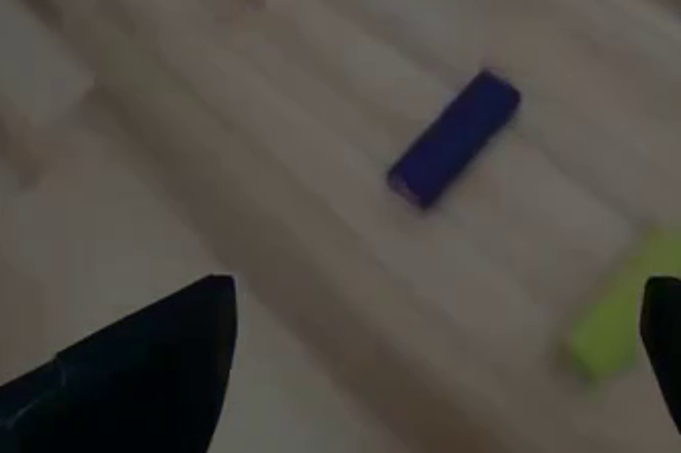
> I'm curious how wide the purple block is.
2.6 centimetres.
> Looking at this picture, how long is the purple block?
7.9 centimetres.
